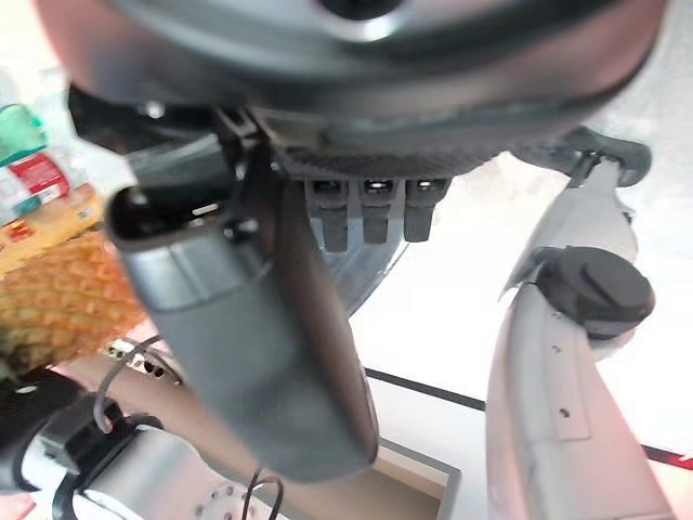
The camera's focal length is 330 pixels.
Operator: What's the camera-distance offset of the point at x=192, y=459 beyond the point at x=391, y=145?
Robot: 7.5 inches
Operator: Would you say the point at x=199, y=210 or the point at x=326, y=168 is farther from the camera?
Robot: The point at x=326, y=168
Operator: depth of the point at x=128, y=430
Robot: 9.7 inches
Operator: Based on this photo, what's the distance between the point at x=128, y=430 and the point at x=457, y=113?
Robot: 12.0 inches
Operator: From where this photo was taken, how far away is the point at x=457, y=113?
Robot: 2.1 inches
